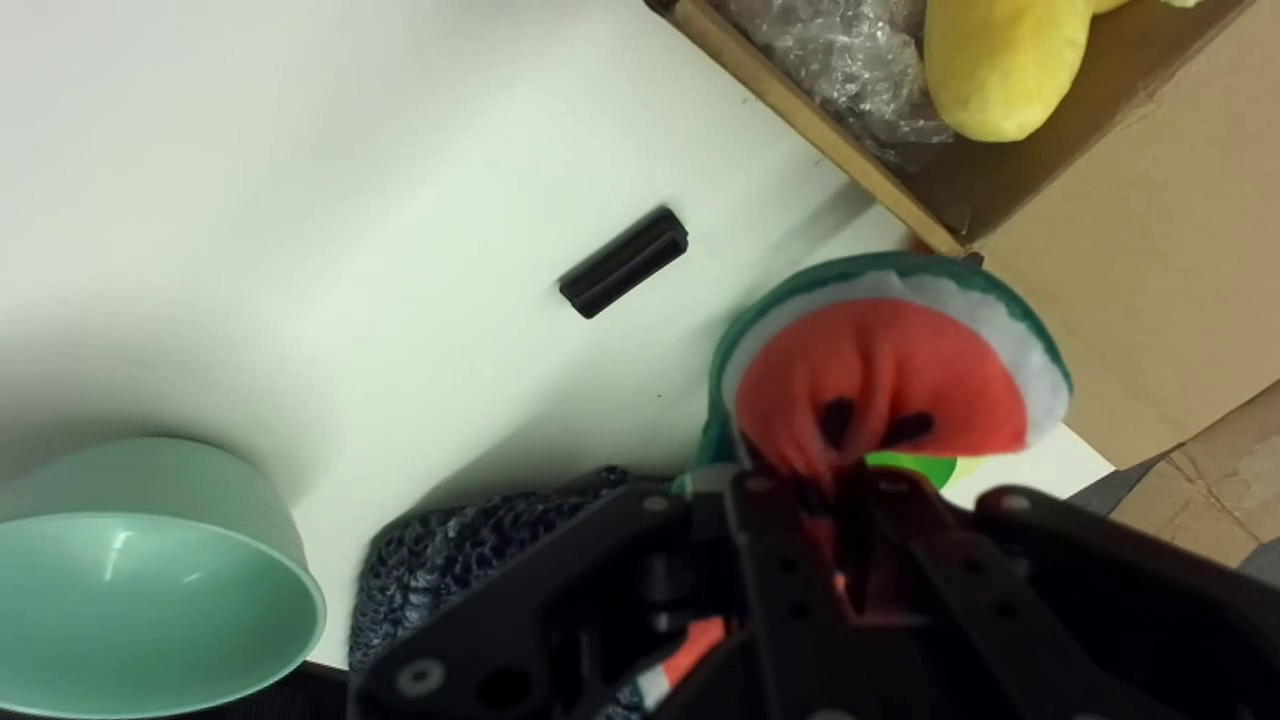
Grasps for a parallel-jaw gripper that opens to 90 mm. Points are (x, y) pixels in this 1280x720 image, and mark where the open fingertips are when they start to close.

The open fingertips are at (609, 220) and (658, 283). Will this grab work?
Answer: Yes

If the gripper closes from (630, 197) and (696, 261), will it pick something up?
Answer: Yes

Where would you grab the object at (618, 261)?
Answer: [[548, 304], [703, 226]]

